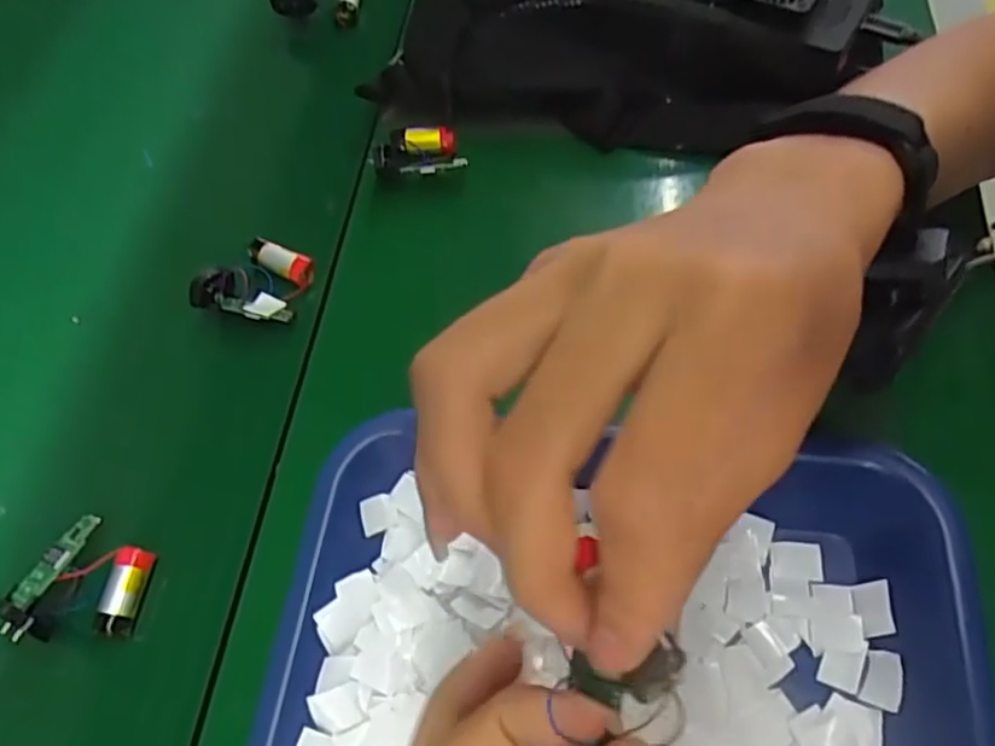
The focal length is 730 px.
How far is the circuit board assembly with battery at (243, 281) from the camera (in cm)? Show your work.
Opposite edges: (190, 281), (313, 281)
Real span ≈ 6.7 cm
Apparent span = 313 − 190 = 123 px
Depth = focal length × real span ÷ apparent span = 730 × 6.7 ÷ 123 = 39.8 cm
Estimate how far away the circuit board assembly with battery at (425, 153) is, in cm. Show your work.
Opposite edges: (371, 161), (467, 159)
Real span ≈ 5.6 cm
Apparent span = √((467 − 371)² + (161 − 159)²) = 96 px
Depth = focal length × real span ÷ apparent span = 730 × 5.6 ÷ 96 = 42.6 cm
